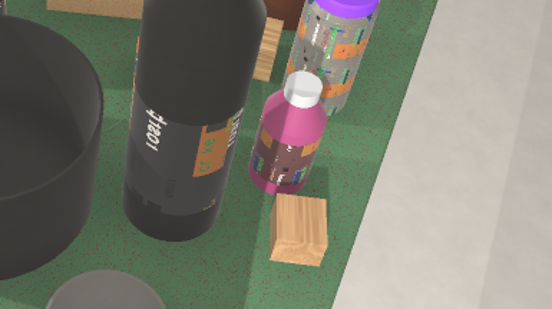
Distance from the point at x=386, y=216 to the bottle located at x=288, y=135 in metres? Roughly 1.28 meters.
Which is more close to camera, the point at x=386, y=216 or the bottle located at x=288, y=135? The bottle located at x=288, y=135.
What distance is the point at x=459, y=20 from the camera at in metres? Roughly 2.50 meters.
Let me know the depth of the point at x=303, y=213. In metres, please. Roughly 0.82 meters.
